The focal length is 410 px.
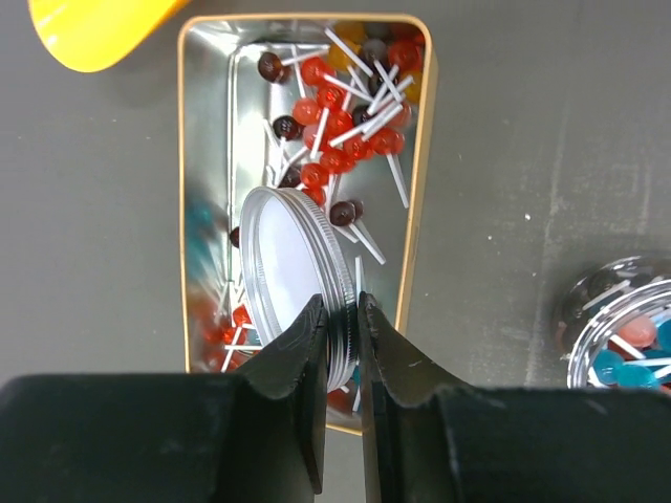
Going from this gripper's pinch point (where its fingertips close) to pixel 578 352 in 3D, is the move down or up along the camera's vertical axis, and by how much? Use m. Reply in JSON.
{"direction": "down", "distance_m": 0.023}

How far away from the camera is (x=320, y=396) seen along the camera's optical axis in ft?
0.324

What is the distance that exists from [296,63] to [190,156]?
74 mm

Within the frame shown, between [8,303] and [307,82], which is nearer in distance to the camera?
[307,82]

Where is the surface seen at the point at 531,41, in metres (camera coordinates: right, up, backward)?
(0.088, 0.097, -0.187)

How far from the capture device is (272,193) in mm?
151

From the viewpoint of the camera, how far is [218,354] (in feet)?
0.831

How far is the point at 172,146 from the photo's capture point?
256mm

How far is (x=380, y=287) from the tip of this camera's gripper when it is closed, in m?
0.090

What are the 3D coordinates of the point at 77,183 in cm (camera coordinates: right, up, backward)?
(-18.6, 4.8, -28.6)

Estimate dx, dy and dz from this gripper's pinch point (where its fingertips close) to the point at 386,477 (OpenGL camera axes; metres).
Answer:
(0.006, -0.018, 0.083)

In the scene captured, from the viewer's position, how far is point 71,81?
26.7 centimetres

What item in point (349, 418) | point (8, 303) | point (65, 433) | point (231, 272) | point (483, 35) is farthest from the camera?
point (8, 303)

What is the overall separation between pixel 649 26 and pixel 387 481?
212 millimetres

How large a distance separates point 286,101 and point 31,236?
0.773 ft

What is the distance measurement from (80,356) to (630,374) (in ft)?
1.207

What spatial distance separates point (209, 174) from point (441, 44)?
14.0 cm

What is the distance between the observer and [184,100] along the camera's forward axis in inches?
7.63

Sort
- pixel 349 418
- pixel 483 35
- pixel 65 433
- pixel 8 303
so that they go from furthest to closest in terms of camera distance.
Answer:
pixel 8 303 > pixel 349 418 > pixel 483 35 > pixel 65 433

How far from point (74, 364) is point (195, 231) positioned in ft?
0.663

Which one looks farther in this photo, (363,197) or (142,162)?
(142,162)

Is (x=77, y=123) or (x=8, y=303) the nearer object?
(x=77, y=123)

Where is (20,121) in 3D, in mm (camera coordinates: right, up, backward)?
(-228, 93, -288)

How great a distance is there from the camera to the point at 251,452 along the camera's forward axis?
4.6cm

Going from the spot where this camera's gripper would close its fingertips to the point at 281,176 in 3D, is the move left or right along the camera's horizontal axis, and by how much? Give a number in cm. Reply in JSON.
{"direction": "left", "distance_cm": 3.4}

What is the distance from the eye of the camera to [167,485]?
0.029 meters

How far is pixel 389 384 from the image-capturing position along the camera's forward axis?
2.82 inches
